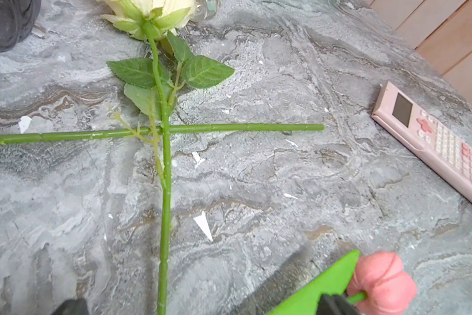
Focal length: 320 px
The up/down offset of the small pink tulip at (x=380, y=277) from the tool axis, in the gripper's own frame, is 84 mm down.
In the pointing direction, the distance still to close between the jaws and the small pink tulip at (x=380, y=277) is 78 mm.
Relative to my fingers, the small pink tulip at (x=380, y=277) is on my right.
